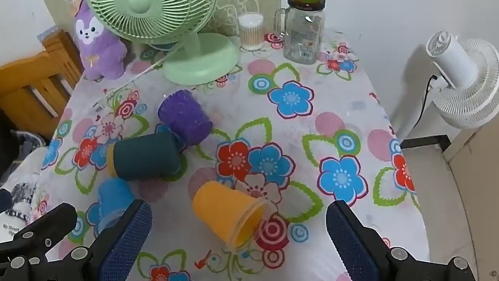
- Say someone nudges the purple plush toy straight toward the middle of the picture. Would it slide left or right?
- right
- If the orange cup at (x=232, y=213) is to end up where the purple plush toy is now, must it go left or right in the camera view?
- left
- If the picture were mirrored top-to-bottom, would the orange cup at (x=232, y=213) then sit nearer the top edge than the purple plush toy?
- yes
- Turn the image a quarter turn anticlockwise: which of the purple plush toy or the purple plastic cup at (x=180, y=111) is then nearer the left-hand edge?
- the purple plush toy
